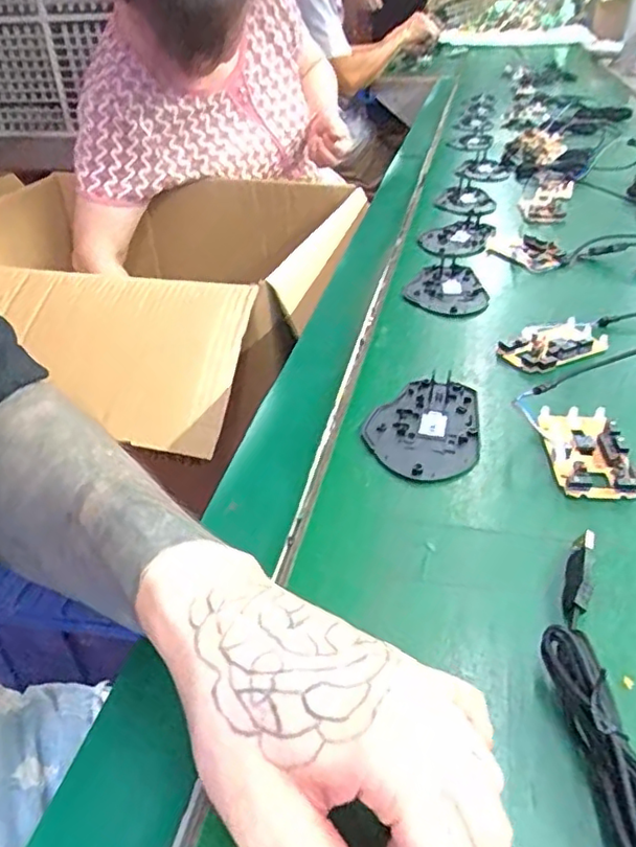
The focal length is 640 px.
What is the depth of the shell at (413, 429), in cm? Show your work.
Edge pixels: (361, 429), (479, 429)
True size ≈ 7.9 cm
Size in pixels = 479 - 361 = 118 px
Distance = focal length * true size / size in pixels = 640 * 7.9 / 118 = 42.8 cm
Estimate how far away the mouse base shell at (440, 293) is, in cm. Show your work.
Edge pixels: (407, 284), (488, 306)
True size ≈ 8.0 cm
Size in pixels = sqrt((488 - 407)^2 + (306 - 284)^2) = 84 px
Distance = focal length * true size / size in pixels = 640 * 8.0 / 84 = 61.0 cm
